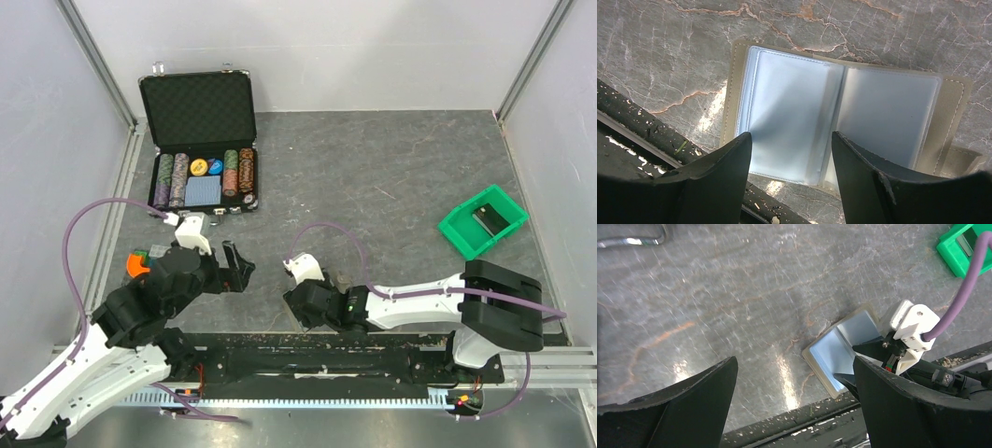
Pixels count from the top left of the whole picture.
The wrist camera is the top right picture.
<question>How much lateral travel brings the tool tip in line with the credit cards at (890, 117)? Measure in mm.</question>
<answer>64 mm right, approximately.</answer>
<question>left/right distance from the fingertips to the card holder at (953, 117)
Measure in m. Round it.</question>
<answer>Just about 0.13 m right.</answer>
